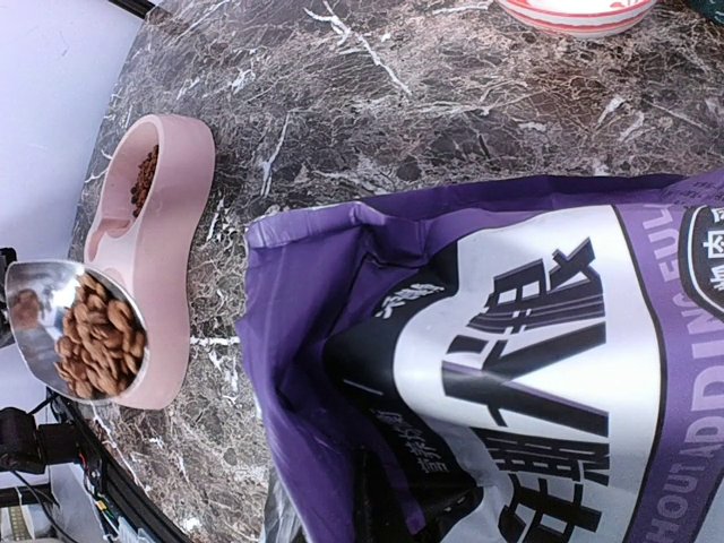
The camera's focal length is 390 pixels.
Depth-wise, of the surface at <363, 225> and the surface at <186, 191>, the nearer is the surface at <363, 225>.
Of the surface at <355, 319> and the surface at <437, 404>, the more distant from the viewpoint is the surface at <355, 319>.
In camera coordinates, the surface at <363, 347> has a depth of 8.8 cm.
The surface at <505, 136> is at a depth of 20.3 cm.
The surface at <229, 198> sits 31.9 cm from the camera.
